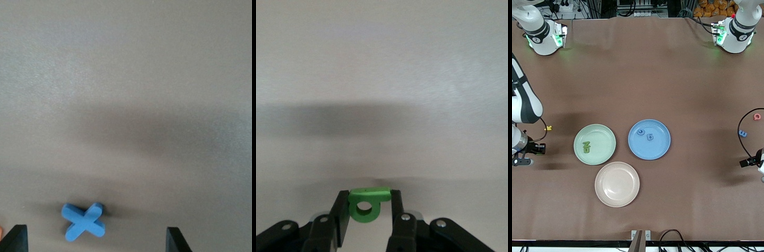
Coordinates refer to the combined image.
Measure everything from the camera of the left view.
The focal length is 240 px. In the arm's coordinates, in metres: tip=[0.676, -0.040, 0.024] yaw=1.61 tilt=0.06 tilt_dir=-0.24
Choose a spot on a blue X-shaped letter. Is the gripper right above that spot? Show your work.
Blue X-shaped letter: pixel (84, 221)
Going straight down, the gripper lands at: (99, 223)
Gap right in the image ≈ -0.012 m
Gap up in the image ≈ 0.001 m
Image right, in the arm's axes = (cos(yaw), sin(yaw)) = (cos(1.61), sin(1.61)) = (-0.039, 0.999)
Image up, in the arm's axes = (-sin(yaw), cos(yaw)) = (-0.999, -0.039)
Move = gap right × image right + gap up × image up = -0.012 × (-0.039, 0.999) + 0.001 × (-0.999, -0.039) = (-0.001, -0.012) m
Goal = tip + move = (0.676, -0.040) + (-0.001, -0.012) = (0.675, -0.052) m
Length of the move = √((-0.001)² + (-0.012)²) = 0.012 m
Lined up (within 0.02 m)? 0.012 < 0.02, so yes
